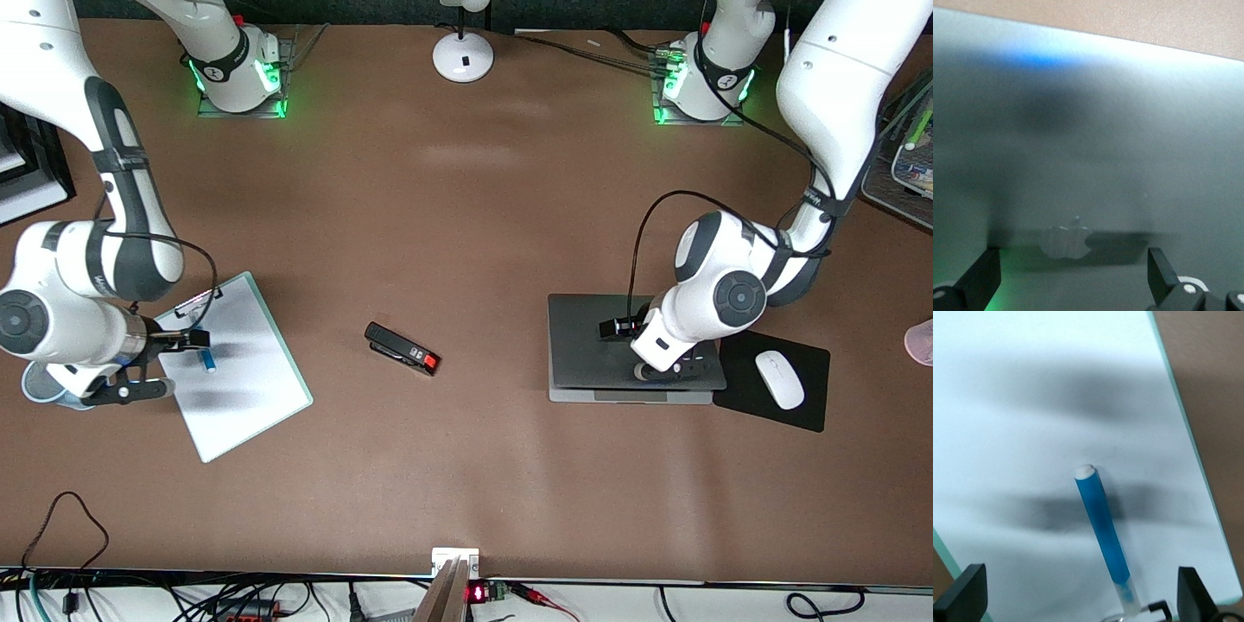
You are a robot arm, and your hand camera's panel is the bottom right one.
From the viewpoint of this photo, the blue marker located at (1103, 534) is 25 centimeters away.
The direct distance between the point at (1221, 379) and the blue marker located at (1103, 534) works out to 14 centimeters.
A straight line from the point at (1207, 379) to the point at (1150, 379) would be 4 centimeters long.
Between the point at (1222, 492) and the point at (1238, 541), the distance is 5 centimeters.
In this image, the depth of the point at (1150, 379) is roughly 22 centimeters.
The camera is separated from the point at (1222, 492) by 24 centimeters.
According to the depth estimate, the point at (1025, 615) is 29 centimeters from the camera.
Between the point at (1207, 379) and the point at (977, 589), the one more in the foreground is the point at (977, 589).
